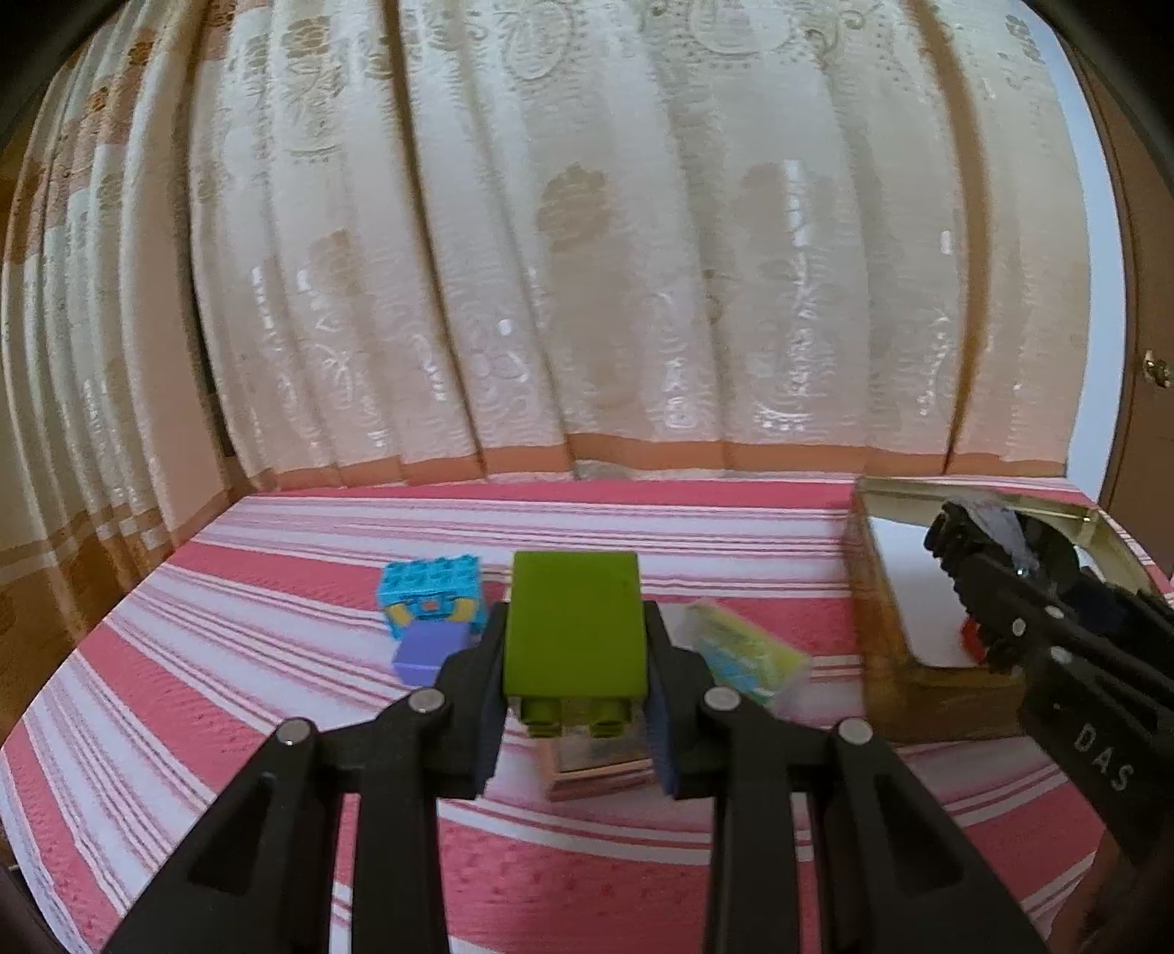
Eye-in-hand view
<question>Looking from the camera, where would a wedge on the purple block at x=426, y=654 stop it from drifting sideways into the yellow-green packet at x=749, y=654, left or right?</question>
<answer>right</answer>
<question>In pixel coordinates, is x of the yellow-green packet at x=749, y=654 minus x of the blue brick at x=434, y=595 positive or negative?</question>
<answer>positive</answer>
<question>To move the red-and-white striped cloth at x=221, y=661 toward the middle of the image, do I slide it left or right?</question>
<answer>right</answer>
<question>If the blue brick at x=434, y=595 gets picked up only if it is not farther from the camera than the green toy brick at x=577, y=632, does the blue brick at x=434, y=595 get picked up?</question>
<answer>no</answer>
